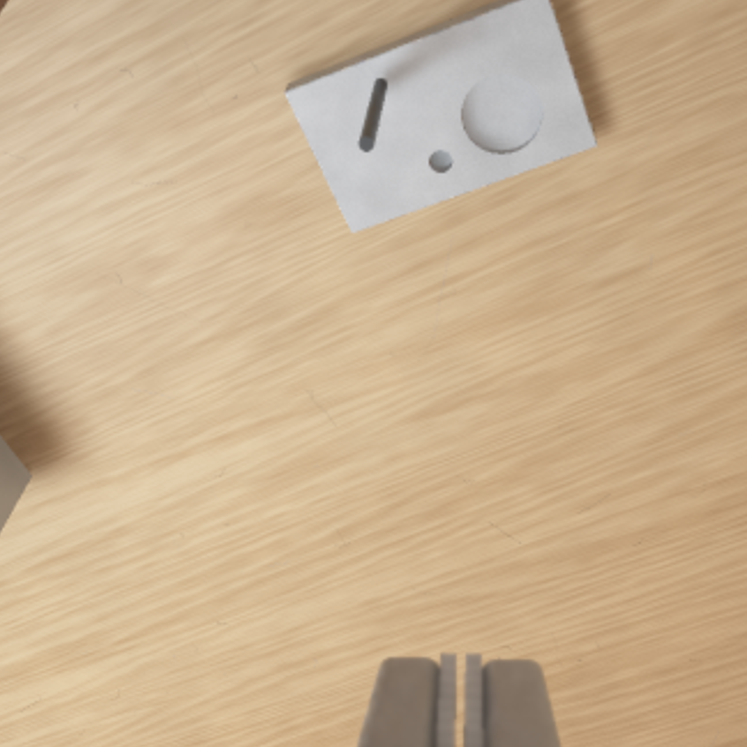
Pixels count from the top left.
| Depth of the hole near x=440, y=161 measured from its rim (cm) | 0.5 |
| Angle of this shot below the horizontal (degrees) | 57 |
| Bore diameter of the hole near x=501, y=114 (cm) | 3.0 |
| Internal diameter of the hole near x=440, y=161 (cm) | 0.9 |
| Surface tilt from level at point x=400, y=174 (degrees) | 0 |
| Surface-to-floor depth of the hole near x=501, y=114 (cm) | 0.4 |
